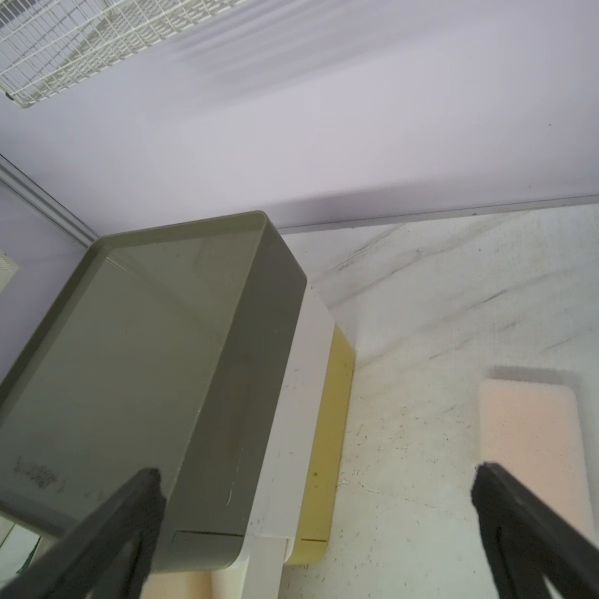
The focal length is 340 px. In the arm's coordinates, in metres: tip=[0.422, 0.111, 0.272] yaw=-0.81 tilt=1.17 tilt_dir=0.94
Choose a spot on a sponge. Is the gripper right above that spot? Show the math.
Sponge: at (531, 440)
Where the gripper would land: (430, 548)
Gap right in the picture: about 0.095 m
Gap up in the picture: about 0.065 m
Picture right, in the arm's axes = (cos(yaw), sin(yaw)) = (cos(-0.81), sin(-0.81)) = (0.689, -0.724)
Picture up, in the arm's axes = (-sin(yaw), cos(yaw)) = (0.724, 0.689)
Move = gap right * picture right + gap up * picture up = 0.095 * (0.689, -0.724) + 0.065 * (0.724, 0.689) = (0.113, -0.024) m
Target = tip + move = (0.422, 0.111) + (0.113, -0.024) = (0.535, 0.087) m
Distance to move = sqrt(0.113^2 + (-0.024)^2) = 0.116 m
Lined up (within 0.02 m)? 0.116 >= 0.02, so no
